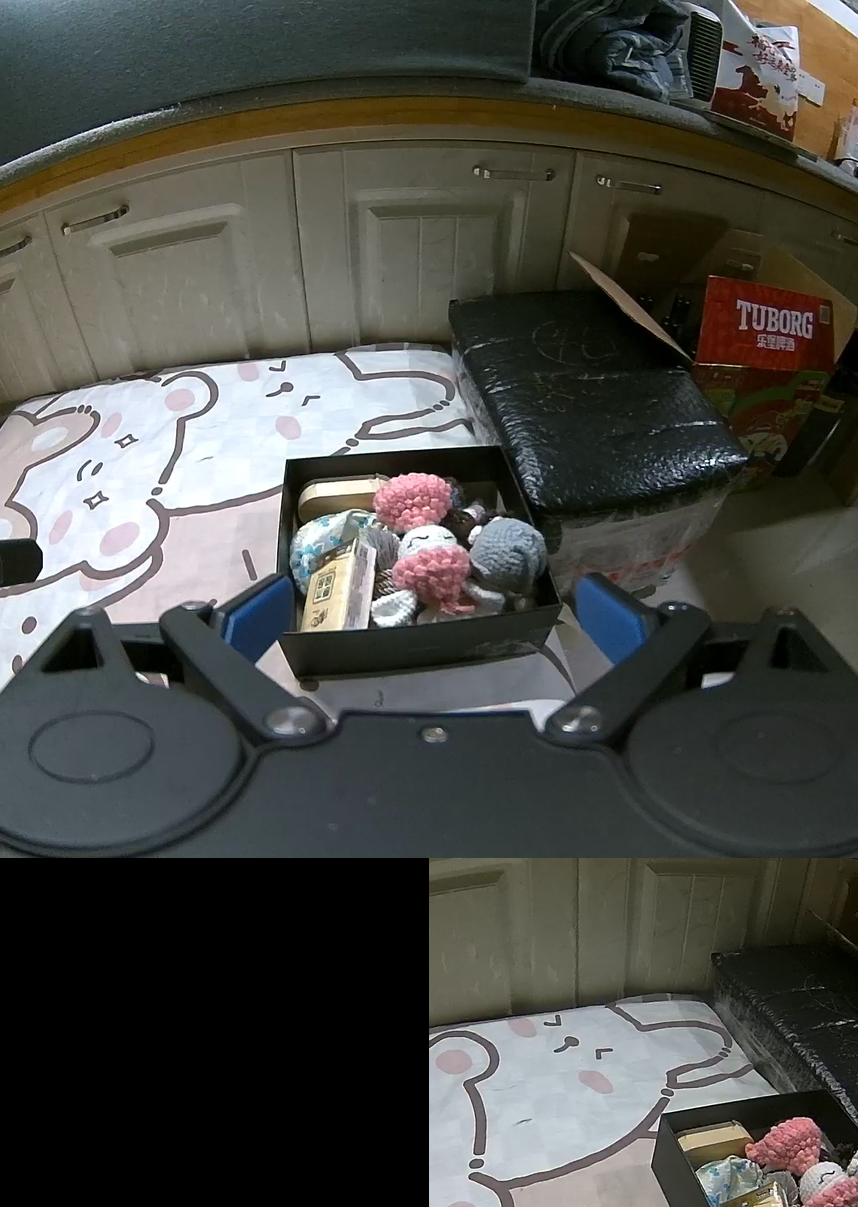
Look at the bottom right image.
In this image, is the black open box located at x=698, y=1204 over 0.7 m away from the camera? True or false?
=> false
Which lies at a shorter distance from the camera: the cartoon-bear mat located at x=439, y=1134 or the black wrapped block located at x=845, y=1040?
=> Should be the cartoon-bear mat.
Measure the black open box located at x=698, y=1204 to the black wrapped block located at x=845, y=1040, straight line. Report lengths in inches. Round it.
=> Roughly 12 in.
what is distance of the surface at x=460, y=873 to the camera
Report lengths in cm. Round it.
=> Somewhere near 50 cm.
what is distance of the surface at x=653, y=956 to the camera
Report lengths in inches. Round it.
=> Its depth is about 26 in.
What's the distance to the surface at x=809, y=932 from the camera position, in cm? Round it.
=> Somewhere near 74 cm.
